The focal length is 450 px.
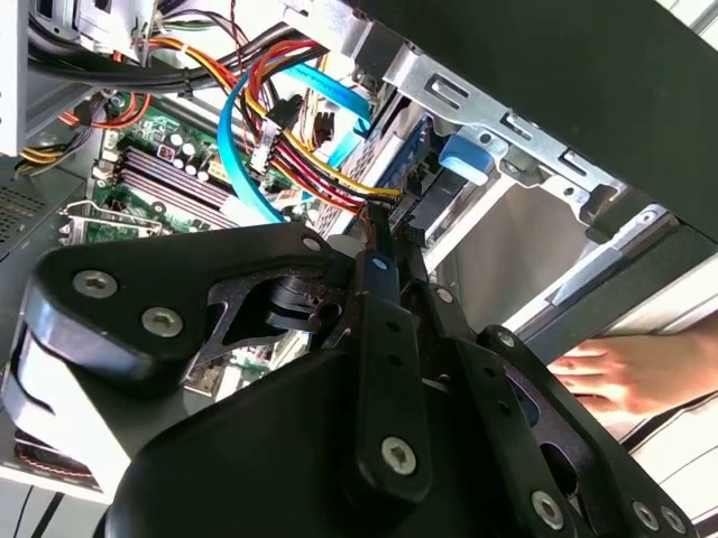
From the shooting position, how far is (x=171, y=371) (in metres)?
0.068

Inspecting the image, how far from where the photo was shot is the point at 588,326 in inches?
6.74

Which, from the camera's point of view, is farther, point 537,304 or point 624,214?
point 537,304

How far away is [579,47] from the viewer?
10.8 cm

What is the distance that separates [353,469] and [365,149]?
16.8cm

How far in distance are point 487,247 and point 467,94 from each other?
0.158 m

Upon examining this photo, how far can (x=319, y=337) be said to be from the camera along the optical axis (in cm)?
11.4

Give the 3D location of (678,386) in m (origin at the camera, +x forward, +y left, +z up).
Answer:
(0.395, -0.289, -0.108)

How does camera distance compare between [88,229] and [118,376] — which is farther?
[88,229]

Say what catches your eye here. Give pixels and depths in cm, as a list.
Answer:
- blue latch (462, 157): 14.2 cm

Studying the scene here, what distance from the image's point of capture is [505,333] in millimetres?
121

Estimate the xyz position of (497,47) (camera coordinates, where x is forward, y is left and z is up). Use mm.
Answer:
(110, -35, 55)

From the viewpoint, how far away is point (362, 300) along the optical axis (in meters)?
0.097

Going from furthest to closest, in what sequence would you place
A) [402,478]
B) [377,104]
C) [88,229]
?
1. [88,229]
2. [377,104]
3. [402,478]

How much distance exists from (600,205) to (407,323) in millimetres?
92

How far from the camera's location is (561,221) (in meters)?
0.200

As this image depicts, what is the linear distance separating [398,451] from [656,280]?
0.440ft

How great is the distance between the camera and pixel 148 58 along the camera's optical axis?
0.851 ft
